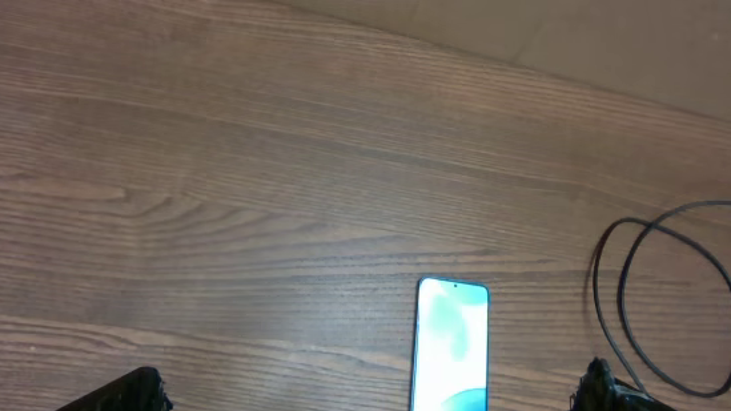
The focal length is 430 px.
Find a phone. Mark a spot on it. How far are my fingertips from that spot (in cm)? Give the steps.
Where the fingertips would meet: pixel (373, 393), depth ≈ 9.5 cm
Phone: pixel (449, 399), depth ≈ 40.7 cm
Ahead = object depth − fingertip depth = 40.7 − 9.5 = 31.2 cm
Right of the fingertips ≈ 6.8 cm
Down from the fingertips ≈ 11.7 cm
Distance = √(ahead² + right² + down²) = √(31.2² + 6.8² + 11.7²) = 34.0 cm
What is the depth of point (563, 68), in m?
0.56
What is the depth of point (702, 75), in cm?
55.5
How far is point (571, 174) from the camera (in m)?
0.53
